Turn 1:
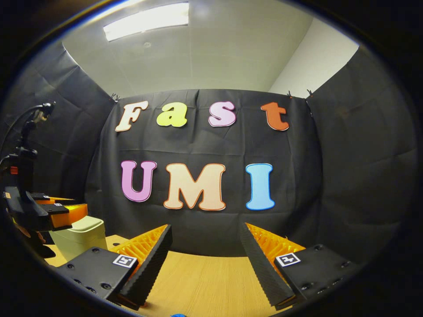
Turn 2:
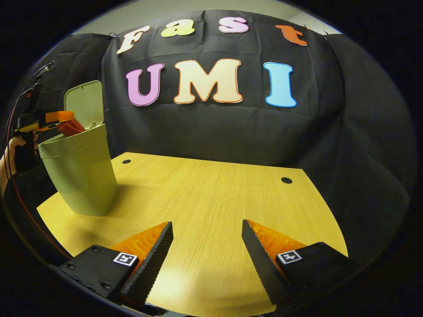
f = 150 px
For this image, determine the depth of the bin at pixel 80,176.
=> 23.1 cm
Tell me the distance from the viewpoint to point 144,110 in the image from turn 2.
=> 71.9 cm
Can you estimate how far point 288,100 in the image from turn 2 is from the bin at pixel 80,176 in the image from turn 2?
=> 81.6 cm
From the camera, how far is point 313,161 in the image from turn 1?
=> 69.7 cm
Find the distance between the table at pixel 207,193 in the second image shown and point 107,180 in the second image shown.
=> 32.0 cm
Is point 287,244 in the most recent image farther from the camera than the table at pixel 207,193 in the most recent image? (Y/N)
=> N
